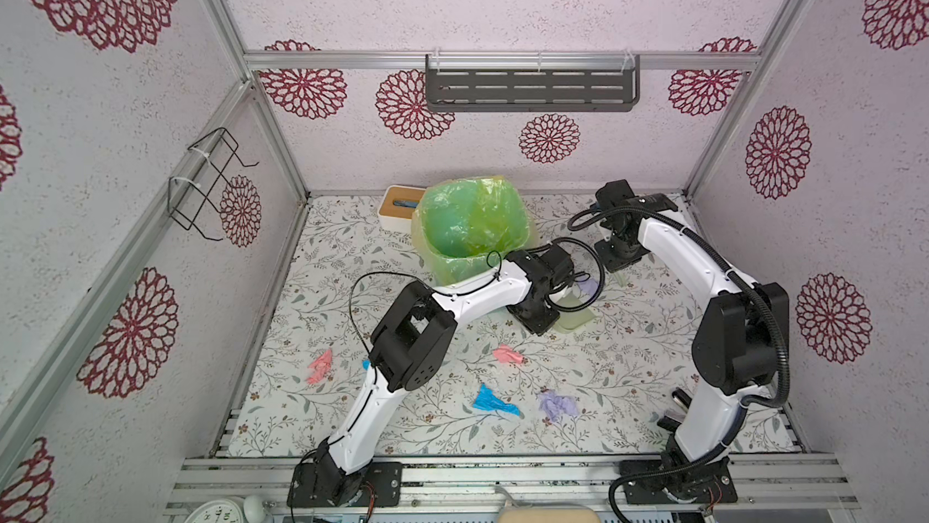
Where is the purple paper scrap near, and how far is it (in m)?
(555, 404), 0.837 m
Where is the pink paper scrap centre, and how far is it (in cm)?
(504, 353), 90.6 cm
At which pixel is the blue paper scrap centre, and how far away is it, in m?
(485, 398), 0.861 m
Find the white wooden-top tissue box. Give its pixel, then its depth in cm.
(397, 205), 114.0 cm
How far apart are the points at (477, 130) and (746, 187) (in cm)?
70.4
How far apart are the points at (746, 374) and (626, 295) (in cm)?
51.6
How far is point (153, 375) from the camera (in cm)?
71.2
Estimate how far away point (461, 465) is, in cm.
79.2
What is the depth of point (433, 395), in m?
0.863
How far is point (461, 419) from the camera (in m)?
0.838
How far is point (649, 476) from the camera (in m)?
0.764
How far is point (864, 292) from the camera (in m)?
0.733
